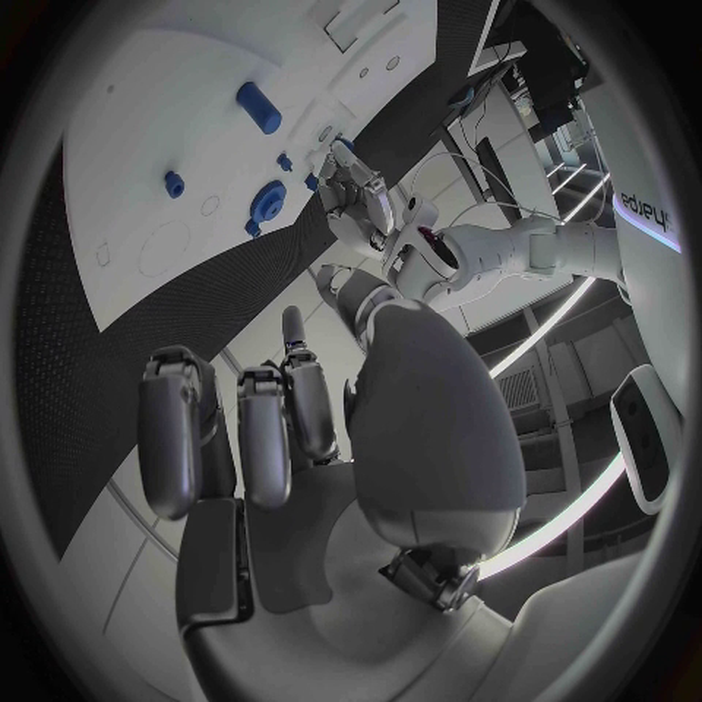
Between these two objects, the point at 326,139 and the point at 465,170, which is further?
the point at 465,170

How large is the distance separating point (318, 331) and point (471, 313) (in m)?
1.254

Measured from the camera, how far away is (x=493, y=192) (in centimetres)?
61.6

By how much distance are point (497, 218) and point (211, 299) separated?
5.460 feet

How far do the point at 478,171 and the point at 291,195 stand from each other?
1382 millimetres

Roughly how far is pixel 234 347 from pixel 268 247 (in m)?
0.972

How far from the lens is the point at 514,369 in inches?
81.35

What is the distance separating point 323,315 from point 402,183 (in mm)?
1003

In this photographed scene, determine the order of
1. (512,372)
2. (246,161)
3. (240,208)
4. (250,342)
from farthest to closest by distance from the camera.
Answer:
(512,372), (250,342), (240,208), (246,161)

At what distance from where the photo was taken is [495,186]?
54.8 cm

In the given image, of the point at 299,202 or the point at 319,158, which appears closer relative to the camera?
the point at 319,158

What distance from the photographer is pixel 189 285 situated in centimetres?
25.2

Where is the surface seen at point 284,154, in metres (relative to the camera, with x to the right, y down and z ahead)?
(-0.076, -0.197, 0.195)

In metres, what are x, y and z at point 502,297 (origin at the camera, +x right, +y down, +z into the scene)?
(1.264, -0.343, 1.279)

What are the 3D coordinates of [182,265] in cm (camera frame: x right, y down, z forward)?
(-21.2, -8.9, 19.7)

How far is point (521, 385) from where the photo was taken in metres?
2.005

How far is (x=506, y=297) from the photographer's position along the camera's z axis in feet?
4.144

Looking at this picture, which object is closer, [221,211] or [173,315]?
[221,211]

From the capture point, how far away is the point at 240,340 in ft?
4.012

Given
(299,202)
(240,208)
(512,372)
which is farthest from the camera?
(512,372)

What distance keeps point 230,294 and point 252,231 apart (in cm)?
22.5

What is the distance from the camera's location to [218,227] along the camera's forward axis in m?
0.211

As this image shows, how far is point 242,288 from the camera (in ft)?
1.593
